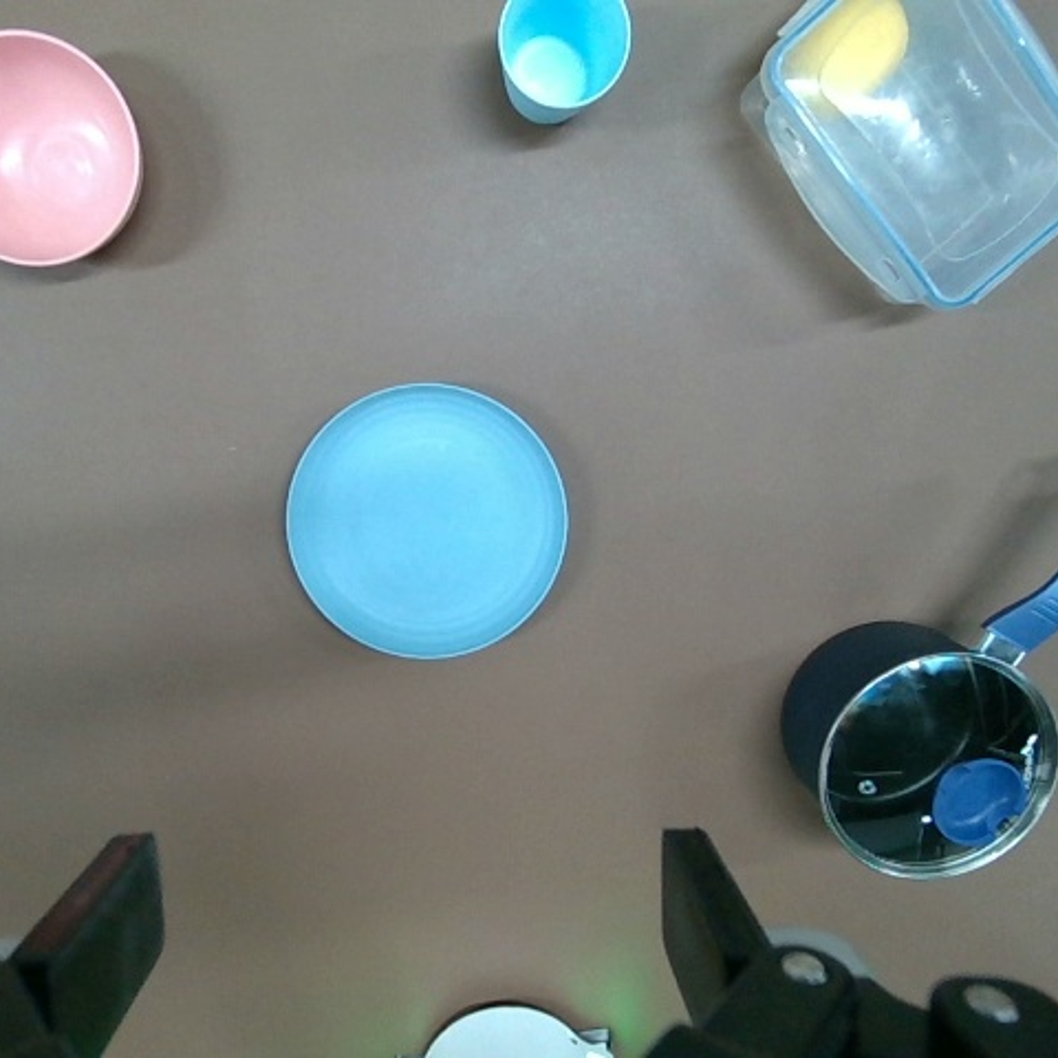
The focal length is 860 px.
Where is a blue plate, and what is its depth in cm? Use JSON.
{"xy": [428, 508], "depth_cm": 62.2}
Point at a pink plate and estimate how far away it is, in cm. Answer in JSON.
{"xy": [27, 144], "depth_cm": 55.8}
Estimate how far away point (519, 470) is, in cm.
61.7
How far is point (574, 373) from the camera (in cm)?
60.8
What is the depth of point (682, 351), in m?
0.606
